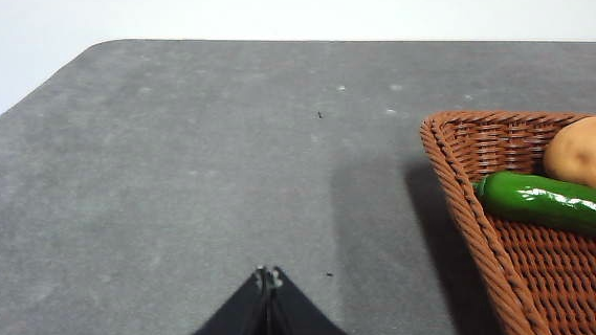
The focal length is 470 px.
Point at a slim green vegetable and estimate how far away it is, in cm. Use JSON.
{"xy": [515, 197], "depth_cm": 31.5}
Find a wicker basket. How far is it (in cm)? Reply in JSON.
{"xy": [538, 269], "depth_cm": 28.8}
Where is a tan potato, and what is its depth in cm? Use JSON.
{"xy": [569, 159], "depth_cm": 31.7}
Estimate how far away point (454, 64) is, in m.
0.64
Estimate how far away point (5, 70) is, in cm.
77.2
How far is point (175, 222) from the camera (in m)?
0.35
